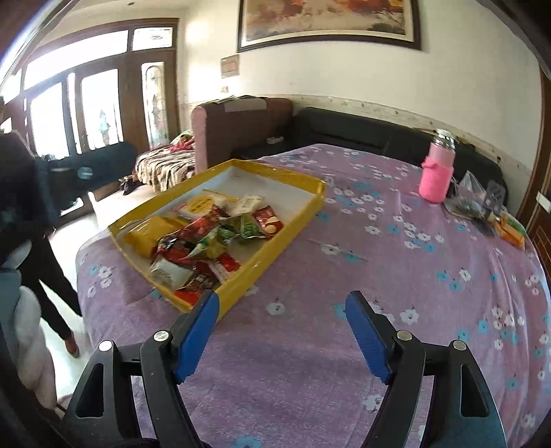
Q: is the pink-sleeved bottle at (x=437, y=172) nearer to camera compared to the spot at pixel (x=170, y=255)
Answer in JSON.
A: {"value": false}
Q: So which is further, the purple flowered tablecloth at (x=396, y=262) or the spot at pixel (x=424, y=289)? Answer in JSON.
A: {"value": "purple flowered tablecloth at (x=396, y=262)"}
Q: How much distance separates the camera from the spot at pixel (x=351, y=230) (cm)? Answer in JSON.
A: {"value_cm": 32.2}
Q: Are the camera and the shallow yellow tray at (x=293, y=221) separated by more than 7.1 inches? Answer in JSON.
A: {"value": true}
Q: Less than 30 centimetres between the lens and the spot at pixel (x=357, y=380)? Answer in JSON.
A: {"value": true}
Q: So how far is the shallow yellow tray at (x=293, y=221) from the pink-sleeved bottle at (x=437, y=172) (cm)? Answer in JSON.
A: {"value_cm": 39.5}
